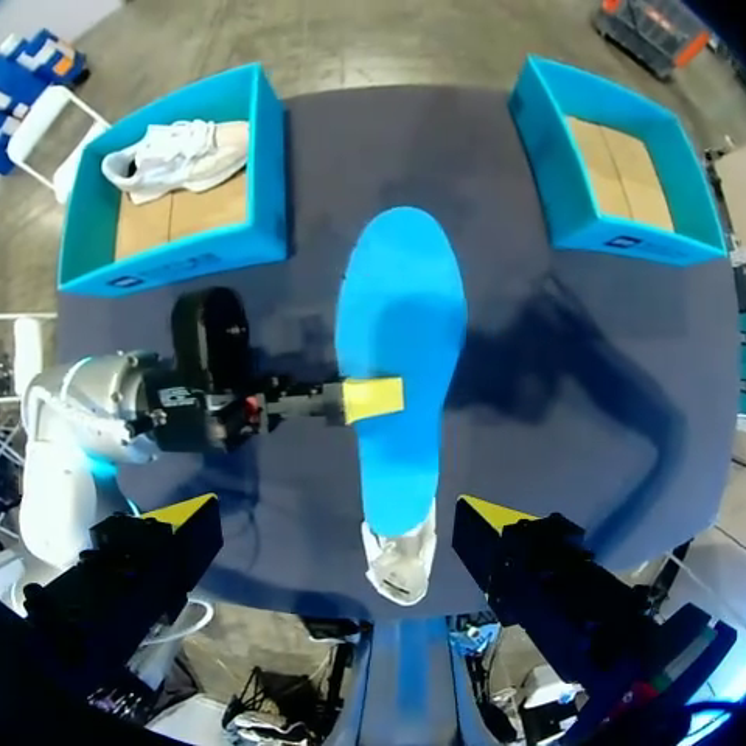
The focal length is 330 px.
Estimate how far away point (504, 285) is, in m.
0.417
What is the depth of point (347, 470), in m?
0.478
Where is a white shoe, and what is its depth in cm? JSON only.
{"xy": [198, 154], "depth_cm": 37.8}
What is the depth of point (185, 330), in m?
0.191
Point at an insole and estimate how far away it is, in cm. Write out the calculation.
Pixel: (401, 302)
Edge pixels: (339, 371), (453, 371)
Size in pixels = 453 − 339 = 114 px
Real size ≈ 7.6 cm
Distance = focal length × real size ÷ size in pixels = 330 × 7.6 ÷ 114 = 22.0 cm
